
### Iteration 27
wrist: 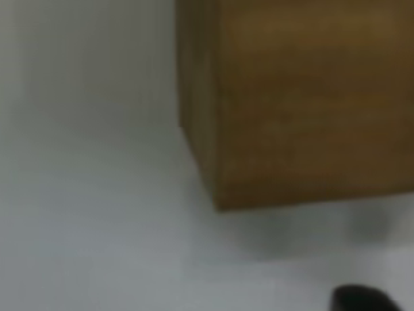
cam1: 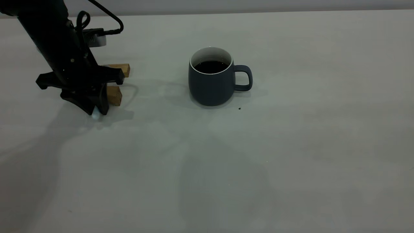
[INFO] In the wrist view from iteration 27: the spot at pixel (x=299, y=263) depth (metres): 0.159
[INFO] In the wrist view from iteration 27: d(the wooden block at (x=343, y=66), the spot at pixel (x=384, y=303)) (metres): 0.035

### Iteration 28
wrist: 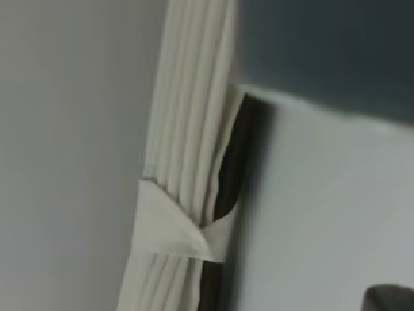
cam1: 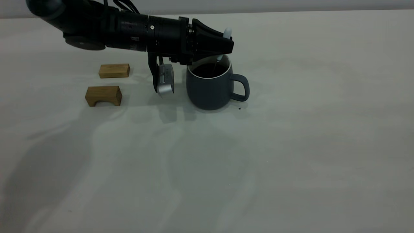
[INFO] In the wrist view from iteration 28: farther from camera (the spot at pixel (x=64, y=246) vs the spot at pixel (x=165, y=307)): spot at pixel (x=64, y=246)
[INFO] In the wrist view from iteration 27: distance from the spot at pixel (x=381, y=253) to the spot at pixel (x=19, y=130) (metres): 0.072
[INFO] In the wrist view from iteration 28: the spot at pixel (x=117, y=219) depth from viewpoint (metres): 1.437
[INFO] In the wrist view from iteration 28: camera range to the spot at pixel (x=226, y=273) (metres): 1.264
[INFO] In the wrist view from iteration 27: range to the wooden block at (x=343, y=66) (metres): 0.108
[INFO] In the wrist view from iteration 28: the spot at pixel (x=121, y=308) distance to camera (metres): 1.306
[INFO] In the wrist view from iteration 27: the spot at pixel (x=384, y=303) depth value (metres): 0.120
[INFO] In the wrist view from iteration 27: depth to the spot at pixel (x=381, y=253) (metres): 0.160
